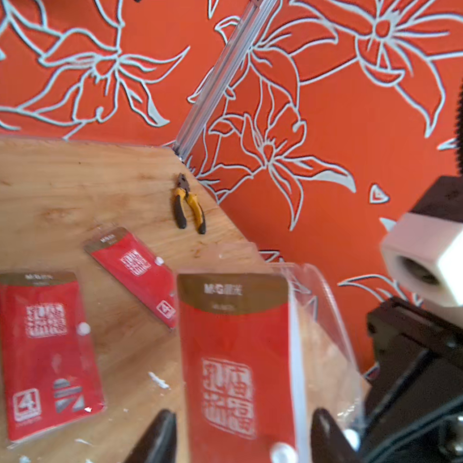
1. Would a line sliding down from the top of the photo reach the red packet at (53, 391) before the pliers at (181, 191)?
No.
2. Suppose you list the objects from nearest to farthest relative to the camera. Is the pliers at (181, 191) listed earlier than the red packet at (53, 391)?
No.
3. To close the gap between the pliers at (181, 191) and the red packet at (53, 391) by moving only the red packet at (53, 391), which way should the arm slide it in the image, left or right?
Right.
4. A rangefinder aimed at the pliers at (181, 191) accidentally measured the red packet at (53, 391) instead. Is the resulting reading for the pliers at (181, 191) too low or too high?
Too low.
5. If this photo were printed on thin paper and viewed from the back against a light, which side would the red packet at (53, 391) be on, left or right?
Right.
